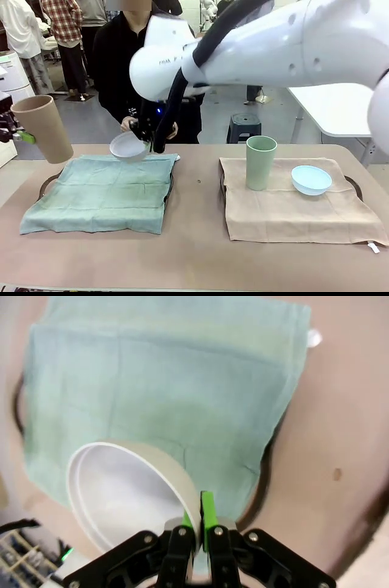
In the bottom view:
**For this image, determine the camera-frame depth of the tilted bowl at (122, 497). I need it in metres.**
0.173 metres.

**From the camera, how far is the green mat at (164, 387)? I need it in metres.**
0.241 metres.

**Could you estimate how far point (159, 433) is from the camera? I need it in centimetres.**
25.7 centimetres.

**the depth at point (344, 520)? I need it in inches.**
9.2 inches.

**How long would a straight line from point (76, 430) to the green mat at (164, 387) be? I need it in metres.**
0.158 metres.

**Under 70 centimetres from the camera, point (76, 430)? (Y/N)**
Y.

